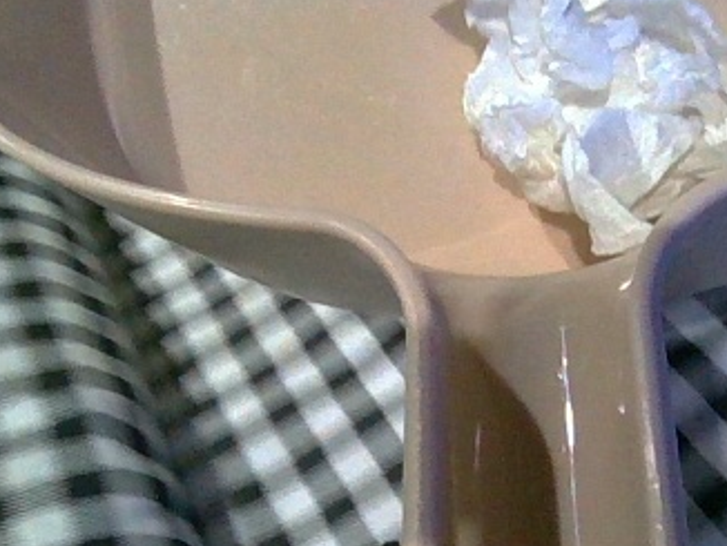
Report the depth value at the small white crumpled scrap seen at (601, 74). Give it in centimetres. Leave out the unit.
16.2
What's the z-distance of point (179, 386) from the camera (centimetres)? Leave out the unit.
27.9
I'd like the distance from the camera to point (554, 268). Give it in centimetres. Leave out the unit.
16.0
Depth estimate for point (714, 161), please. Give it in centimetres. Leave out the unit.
15.0
